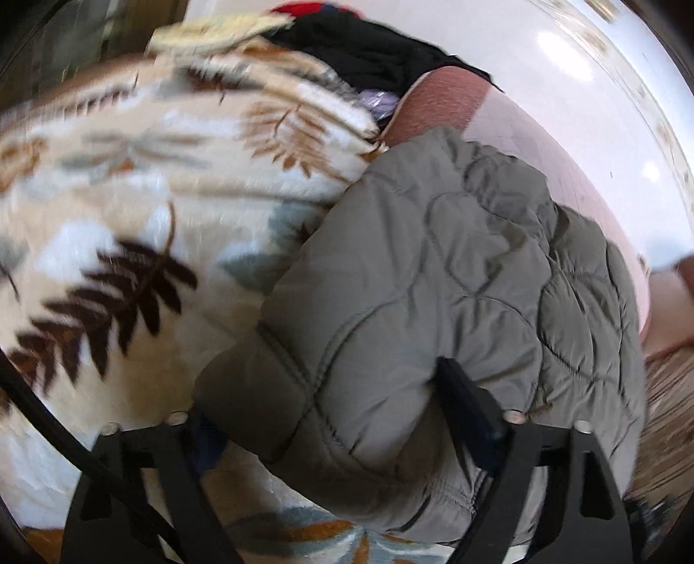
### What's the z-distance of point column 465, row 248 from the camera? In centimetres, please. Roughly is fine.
The depth is 13 cm.

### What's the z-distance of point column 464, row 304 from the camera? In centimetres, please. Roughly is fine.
The depth is 12 cm.

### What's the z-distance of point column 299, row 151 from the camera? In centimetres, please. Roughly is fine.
The depth is 26 cm.

